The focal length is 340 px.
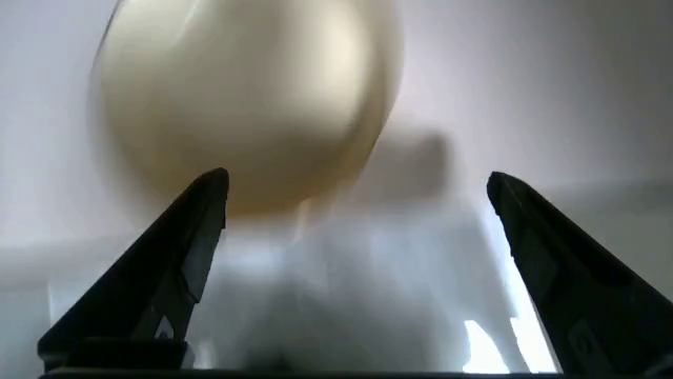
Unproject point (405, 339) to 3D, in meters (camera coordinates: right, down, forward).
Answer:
(0.033, 0.073, 0.166)

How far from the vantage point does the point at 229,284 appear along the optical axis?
0.612ft

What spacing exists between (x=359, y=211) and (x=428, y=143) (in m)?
0.048

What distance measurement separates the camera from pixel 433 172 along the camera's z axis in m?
0.168

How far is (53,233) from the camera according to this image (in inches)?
8.17

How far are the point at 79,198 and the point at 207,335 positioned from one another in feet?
0.375

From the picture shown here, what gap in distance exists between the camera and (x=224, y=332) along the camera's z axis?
18.6 cm

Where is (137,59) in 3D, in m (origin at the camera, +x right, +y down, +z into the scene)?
(-0.117, -0.075, 0.197)

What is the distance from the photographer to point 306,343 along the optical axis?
0.176 m

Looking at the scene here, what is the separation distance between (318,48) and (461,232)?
120mm

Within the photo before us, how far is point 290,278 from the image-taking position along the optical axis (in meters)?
0.180

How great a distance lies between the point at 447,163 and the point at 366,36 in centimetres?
7.9

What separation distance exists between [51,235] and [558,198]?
0.283m

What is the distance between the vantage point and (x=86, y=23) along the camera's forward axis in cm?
20.4

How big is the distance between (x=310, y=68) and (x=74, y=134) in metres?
0.150

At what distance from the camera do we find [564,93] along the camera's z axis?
0.158m

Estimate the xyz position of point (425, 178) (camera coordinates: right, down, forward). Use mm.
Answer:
(43, -5, 168)

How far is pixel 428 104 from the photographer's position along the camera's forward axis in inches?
6.66
